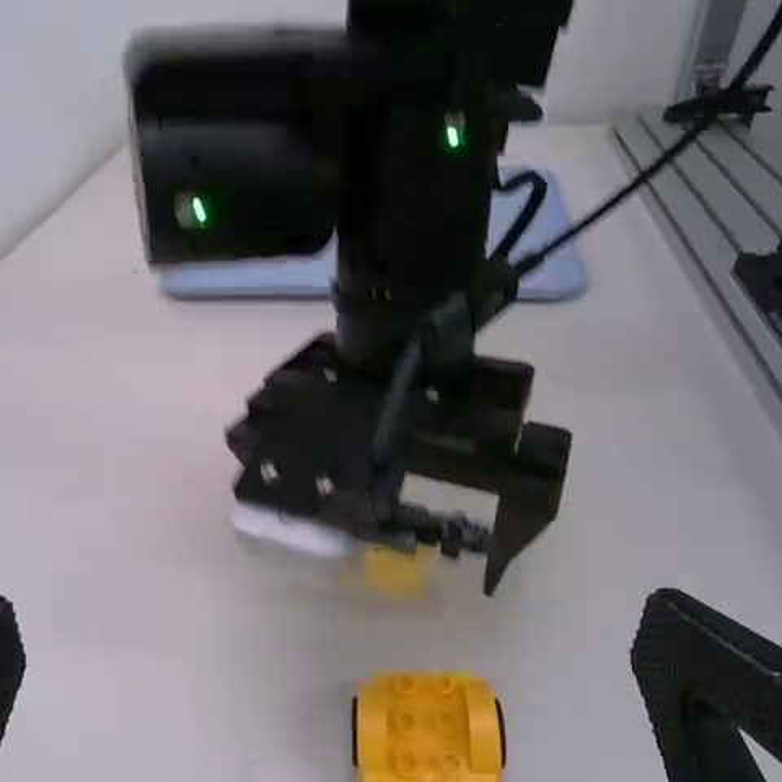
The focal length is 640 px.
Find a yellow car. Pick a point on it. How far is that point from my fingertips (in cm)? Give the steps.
Where the fingertips would meet: pixel (330, 628), depth ≈ 9.5 cm
Yellow car: pixel (429, 729), depth ≈ 25.2 cm
Forward = object depth - fingertip depth = 25.2 - 9.5 = 15.7 cm
Right of the fingertips ≈ 4.0 cm
Down from the fingertips ≈ 9.8 cm
Straight-line distance = sqrt(forward^2 + right^2 + down^2) = sqrt(15.7^2 + 4.0^2 + 9.8^2) = 18.9 cm
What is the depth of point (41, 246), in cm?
68.4
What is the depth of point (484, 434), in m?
0.227
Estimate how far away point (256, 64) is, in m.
0.179
